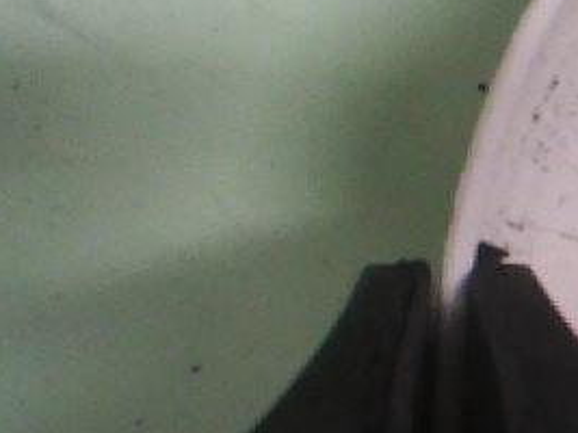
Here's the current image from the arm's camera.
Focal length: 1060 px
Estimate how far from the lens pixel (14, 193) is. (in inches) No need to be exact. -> 6
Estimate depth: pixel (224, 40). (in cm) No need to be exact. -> 17
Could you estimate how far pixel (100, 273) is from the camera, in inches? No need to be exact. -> 6
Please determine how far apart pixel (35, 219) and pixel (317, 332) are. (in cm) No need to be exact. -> 4
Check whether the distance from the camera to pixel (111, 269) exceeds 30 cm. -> nope
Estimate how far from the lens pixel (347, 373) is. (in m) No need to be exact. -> 0.10
